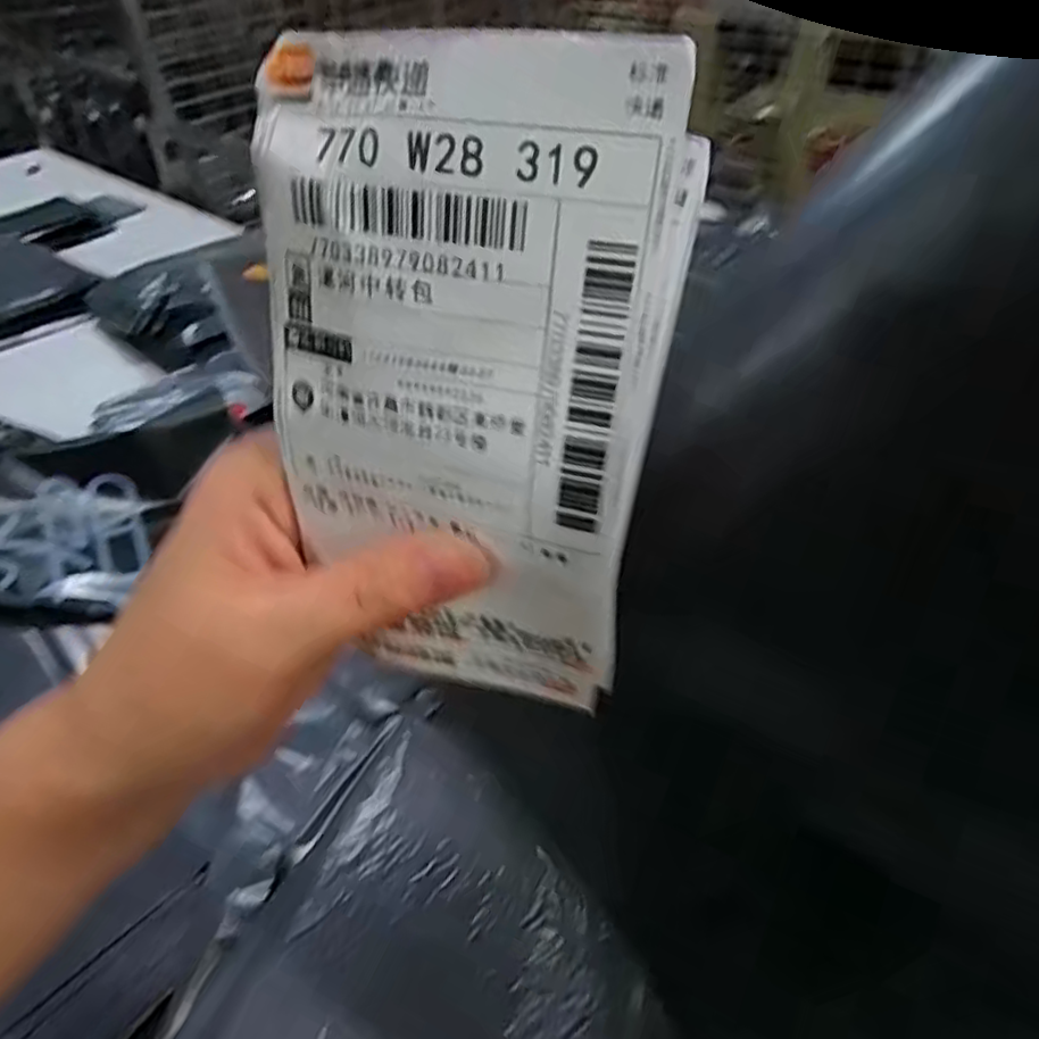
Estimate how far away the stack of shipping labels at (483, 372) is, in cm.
14.8
